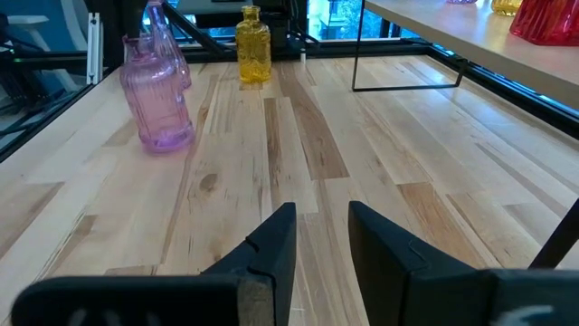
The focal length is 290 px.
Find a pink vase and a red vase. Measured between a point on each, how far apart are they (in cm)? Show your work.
Pink vase: at (149, 76), depth ≈ 30.8 cm
Red vase: at (545, 23), depth ≈ 21.2 cm
Gap across the image ≈ 33.6 cm
Depth gap = 30.8 - 21.2 = 9.6 cm
Distance = √(gap across the image² + depth gap²) = √(33.6² + 9.6²) = 34.9 cm
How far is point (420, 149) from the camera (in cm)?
37.0
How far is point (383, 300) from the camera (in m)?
0.074
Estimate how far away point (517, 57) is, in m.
0.190
